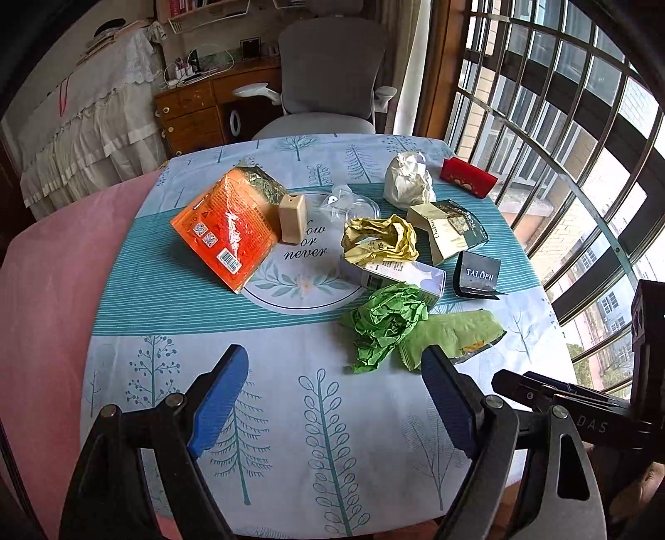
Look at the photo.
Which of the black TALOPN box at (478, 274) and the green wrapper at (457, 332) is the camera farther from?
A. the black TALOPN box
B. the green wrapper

A.

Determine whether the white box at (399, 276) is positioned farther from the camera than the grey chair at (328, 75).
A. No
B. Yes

A.

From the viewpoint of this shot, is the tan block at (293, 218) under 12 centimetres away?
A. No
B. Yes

A.

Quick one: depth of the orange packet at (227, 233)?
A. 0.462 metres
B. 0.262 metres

B.

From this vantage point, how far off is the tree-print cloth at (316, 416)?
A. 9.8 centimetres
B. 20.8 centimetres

B.

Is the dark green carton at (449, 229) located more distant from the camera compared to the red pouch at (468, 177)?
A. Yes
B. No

B.

